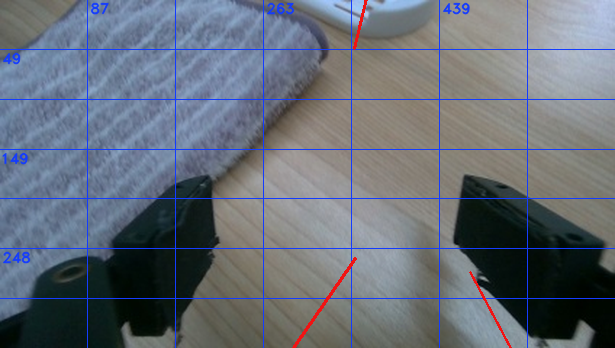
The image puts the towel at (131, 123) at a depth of 145 millimetres.
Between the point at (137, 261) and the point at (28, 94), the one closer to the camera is the point at (137, 261).
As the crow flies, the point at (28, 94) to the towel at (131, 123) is 60 millimetres.
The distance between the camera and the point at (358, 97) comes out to 153 millimetres.
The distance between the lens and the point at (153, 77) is 153 millimetres.
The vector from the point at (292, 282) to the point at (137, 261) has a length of 68 millimetres.
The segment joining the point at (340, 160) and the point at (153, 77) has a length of 99 millimetres.
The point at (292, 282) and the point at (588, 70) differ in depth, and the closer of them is the point at (292, 282).
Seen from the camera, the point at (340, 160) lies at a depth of 140 millimetres.
